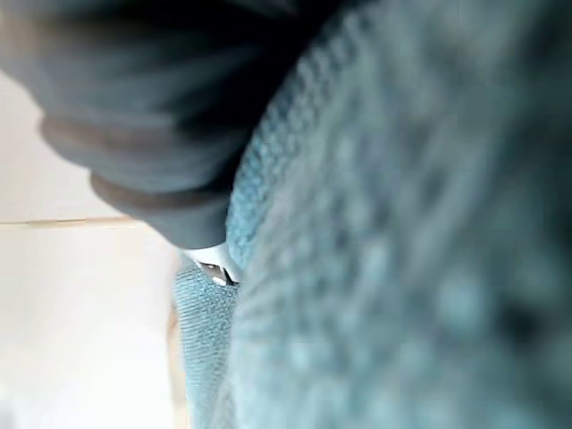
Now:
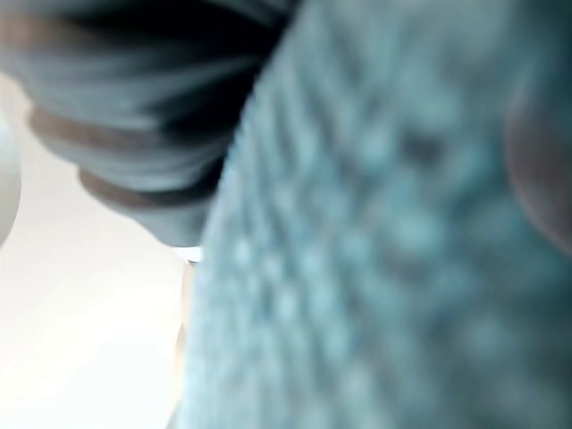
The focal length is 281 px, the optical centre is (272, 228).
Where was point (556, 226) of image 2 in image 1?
out of view
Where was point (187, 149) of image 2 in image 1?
on the gripper
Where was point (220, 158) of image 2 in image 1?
on the gripper
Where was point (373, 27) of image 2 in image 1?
out of view
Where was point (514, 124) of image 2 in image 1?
out of view
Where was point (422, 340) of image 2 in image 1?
out of view
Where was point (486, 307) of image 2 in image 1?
out of view
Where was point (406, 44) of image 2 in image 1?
out of view
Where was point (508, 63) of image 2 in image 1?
out of view
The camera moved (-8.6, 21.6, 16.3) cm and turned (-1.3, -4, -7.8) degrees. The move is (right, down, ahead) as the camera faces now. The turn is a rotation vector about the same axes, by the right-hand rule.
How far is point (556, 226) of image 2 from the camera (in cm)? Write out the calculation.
In image 1: out of view, so can't triangulate
Depth ≈ 2.7 cm
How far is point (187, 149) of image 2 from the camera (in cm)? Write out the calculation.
In image 1: it moves with the camera, so can't triangulate
Depth ≈ 6.4 cm
